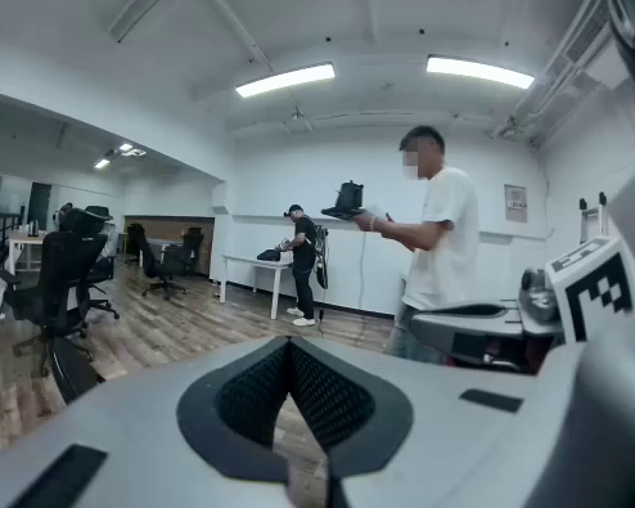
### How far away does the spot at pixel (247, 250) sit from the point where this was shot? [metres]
3.78 m

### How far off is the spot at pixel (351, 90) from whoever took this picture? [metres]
2.36 m

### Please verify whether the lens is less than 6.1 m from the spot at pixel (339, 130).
yes

